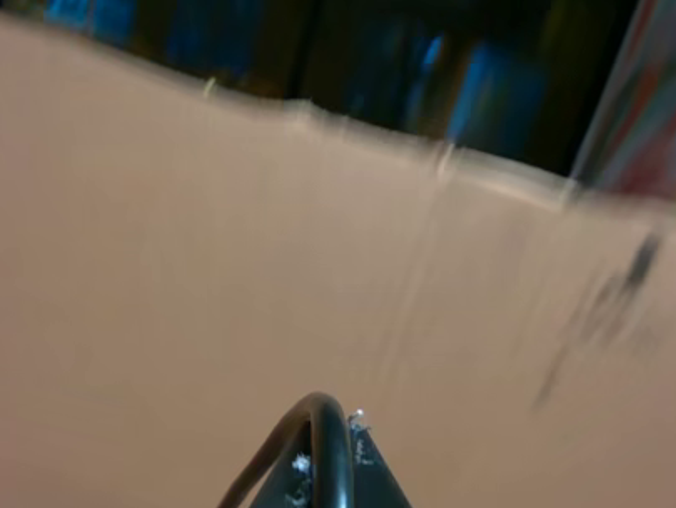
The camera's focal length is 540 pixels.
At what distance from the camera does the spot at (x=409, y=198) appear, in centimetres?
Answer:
57.3 centimetres
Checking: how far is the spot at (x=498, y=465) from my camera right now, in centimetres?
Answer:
63.6 centimetres
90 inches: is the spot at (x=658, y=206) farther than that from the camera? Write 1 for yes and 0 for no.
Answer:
0
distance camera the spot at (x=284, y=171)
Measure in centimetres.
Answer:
57.1 centimetres
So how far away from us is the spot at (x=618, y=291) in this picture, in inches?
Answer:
23.1 inches
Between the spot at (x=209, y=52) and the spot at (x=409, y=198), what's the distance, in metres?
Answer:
1.834 metres
